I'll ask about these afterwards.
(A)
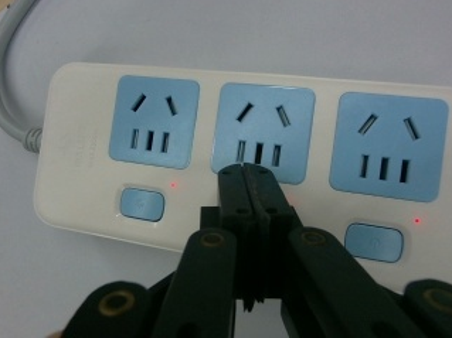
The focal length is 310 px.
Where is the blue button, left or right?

left

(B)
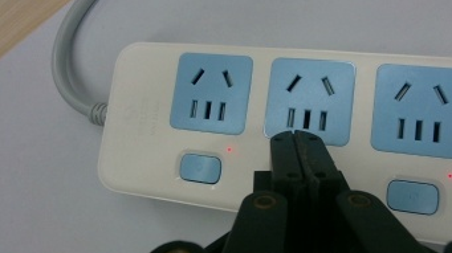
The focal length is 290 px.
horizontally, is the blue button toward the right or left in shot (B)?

right

